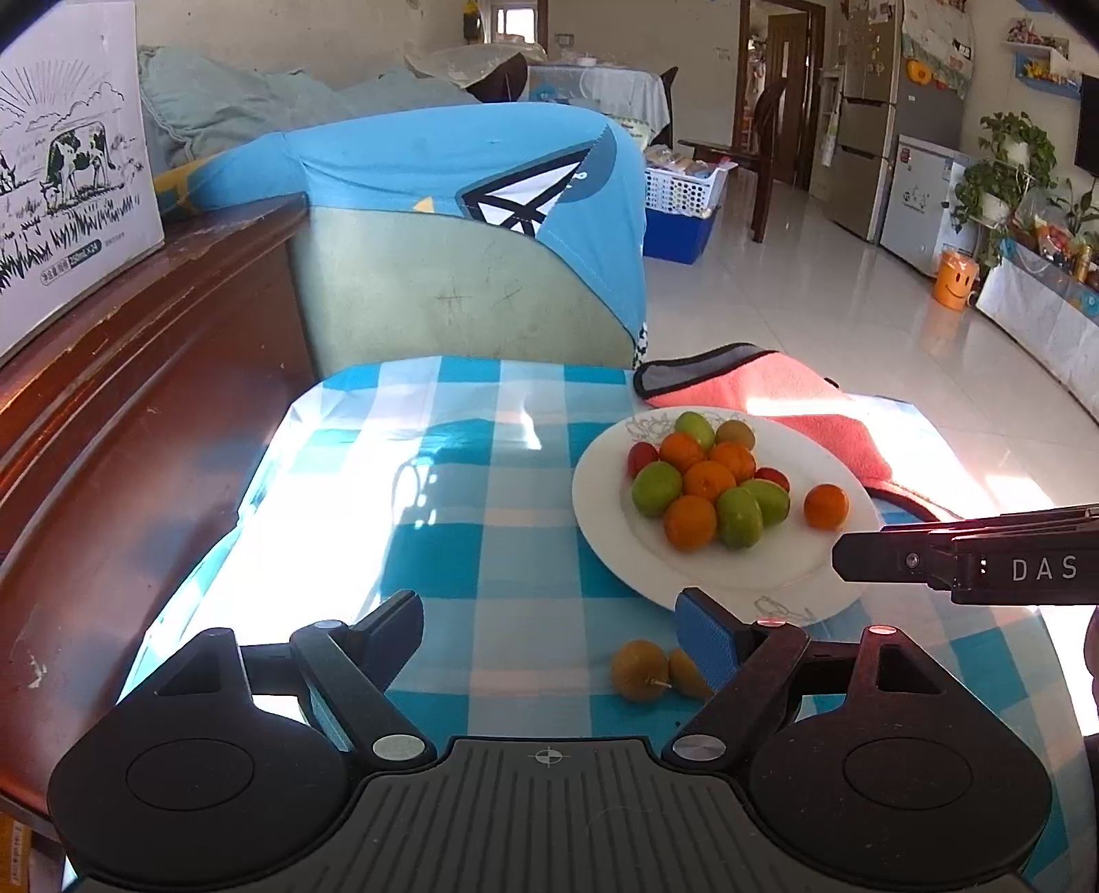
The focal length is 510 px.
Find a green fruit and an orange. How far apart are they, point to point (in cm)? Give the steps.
Green fruit: pixel (658, 485), depth ≈ 30.1 cm
Orange: pixel (688, 519), depth ≈ 28.0 cm
Difference across the image ≈ 2.3 cm
Depth difference = 30.1 − 28.0 = 2.1 cm
Distance = √(difference across the image² + depth difference²) = √(2.3² + 2.1²) = 3.1 cm
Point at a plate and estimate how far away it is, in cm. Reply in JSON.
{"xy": [784, 578], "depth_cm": 27.2}
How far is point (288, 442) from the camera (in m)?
0.387
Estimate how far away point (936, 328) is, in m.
1.558
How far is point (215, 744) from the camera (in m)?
0.053
